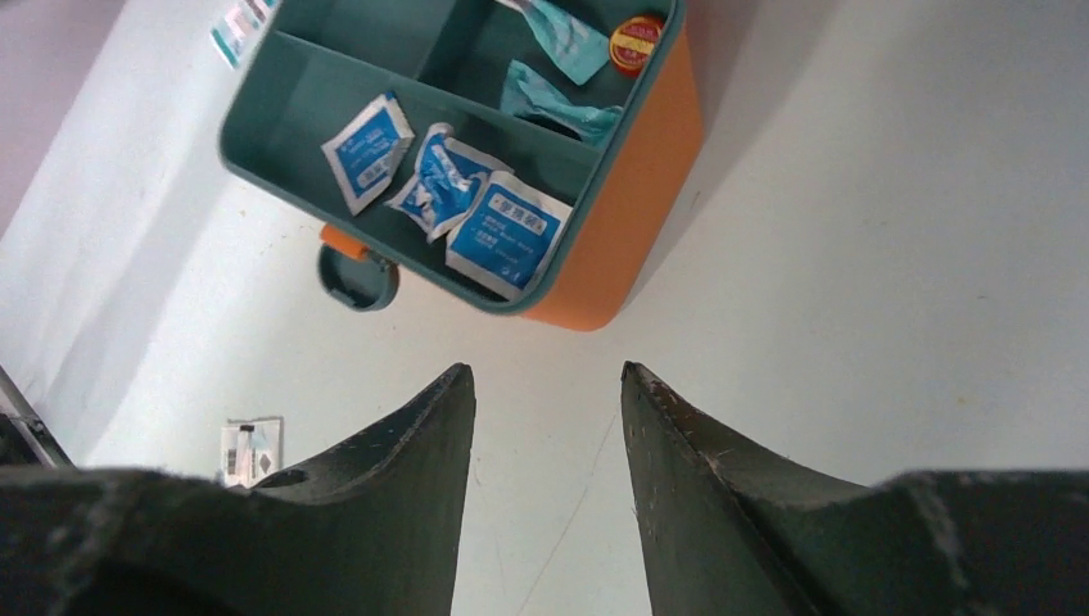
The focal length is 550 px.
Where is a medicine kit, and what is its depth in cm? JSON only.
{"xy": [474, 127], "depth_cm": 26.3}
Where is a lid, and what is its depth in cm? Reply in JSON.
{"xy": [361, 282], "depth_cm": 27.6}
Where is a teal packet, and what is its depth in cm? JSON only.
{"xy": [531, 99], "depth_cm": 24.9}
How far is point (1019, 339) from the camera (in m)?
0.27
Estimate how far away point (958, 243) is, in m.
0.28
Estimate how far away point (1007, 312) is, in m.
0.27
